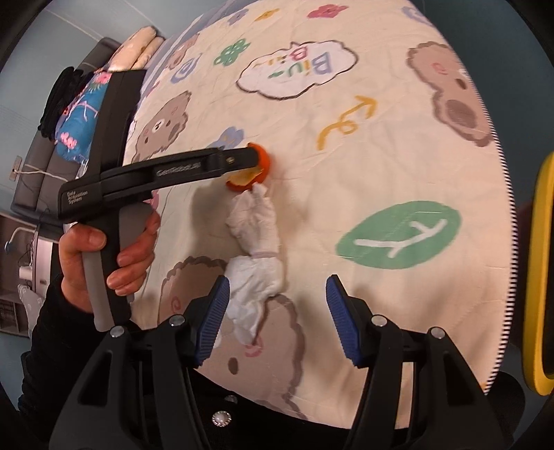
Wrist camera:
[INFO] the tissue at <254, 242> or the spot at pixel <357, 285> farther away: the tissue at <254, 242>
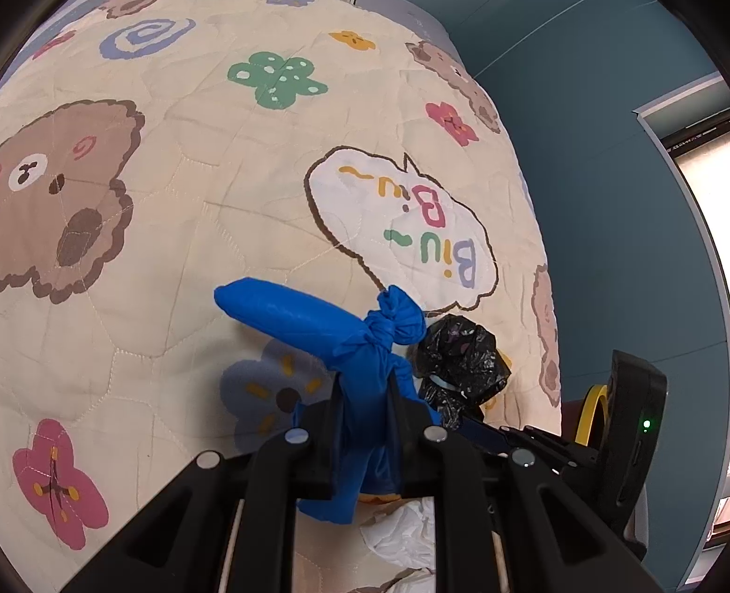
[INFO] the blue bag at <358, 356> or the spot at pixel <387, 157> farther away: the spot at pixel <387, 157>
